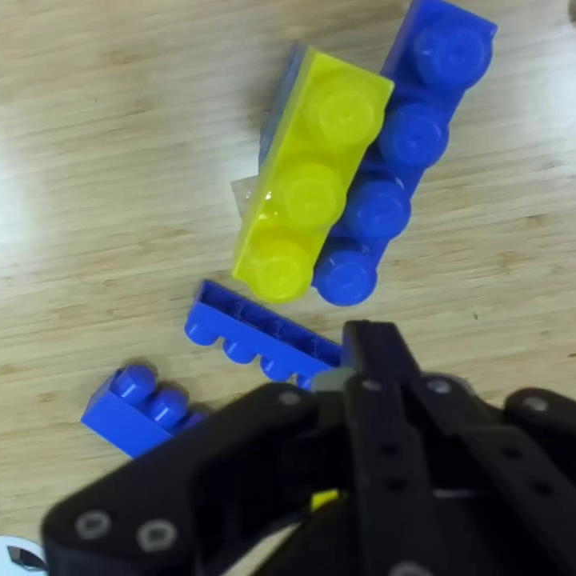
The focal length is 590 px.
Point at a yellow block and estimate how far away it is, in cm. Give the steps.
Pixel: (331, 122)
Edges: (262, 299), (352, 65)
Size in the image = √((352 − 262)² + (299 − 65)²) = 251 px
Actual size ≈ 9.5 cm
Distance = focal length × actual size ÷ size in the image = 590 × 9.5 ÷ 251 = 22.3 cm
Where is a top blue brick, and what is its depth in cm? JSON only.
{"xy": [442, 53], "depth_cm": 20.8}
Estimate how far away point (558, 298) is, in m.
0.434
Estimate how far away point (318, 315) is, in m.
0.441
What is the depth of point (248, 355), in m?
0.429
